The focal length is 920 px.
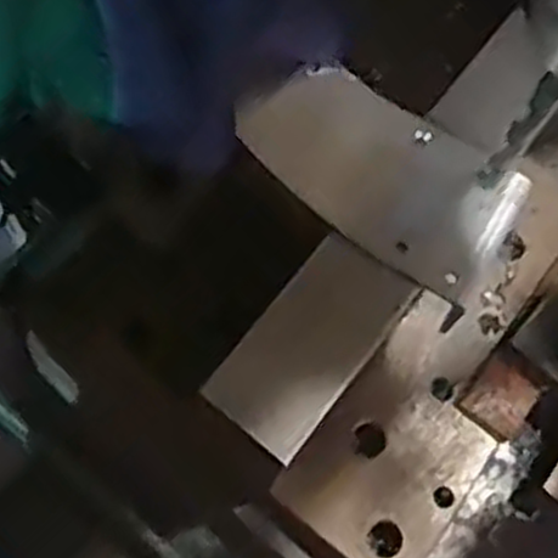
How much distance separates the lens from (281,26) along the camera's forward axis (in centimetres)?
35.2

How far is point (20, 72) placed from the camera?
0.321 m

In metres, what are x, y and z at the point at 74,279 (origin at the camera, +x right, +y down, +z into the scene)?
(-0.105, 0.000, 0.471)

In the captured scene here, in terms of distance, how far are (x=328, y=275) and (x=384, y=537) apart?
0.134m

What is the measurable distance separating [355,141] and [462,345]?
0.130 metres

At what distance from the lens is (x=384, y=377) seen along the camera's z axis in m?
0.434

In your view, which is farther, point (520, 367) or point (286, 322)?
point (520, 367)

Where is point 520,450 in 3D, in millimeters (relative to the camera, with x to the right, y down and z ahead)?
(115, 81, 452)

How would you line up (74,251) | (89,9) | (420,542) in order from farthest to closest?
1. (74,251)
2. (420,542)
3. (89,9)

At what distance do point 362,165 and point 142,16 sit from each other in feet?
0.335

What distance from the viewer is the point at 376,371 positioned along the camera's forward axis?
0.435 meters

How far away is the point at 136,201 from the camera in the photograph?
1.544 feet

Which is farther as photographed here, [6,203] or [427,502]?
[6,203]

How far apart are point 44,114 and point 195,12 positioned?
0.191 meters

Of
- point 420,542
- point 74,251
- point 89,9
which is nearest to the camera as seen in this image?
point 89,9

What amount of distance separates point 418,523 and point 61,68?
245 millimetres

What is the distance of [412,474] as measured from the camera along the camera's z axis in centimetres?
41.8

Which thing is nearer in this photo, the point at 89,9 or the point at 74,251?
the point at 89,9

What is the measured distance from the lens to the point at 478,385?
1.422 ft

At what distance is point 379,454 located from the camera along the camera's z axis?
0.421 metres

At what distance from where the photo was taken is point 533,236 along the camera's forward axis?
46.0cm

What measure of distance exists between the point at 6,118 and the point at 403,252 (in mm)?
155

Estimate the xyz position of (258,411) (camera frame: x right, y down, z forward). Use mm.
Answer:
(-7, 46, 327)
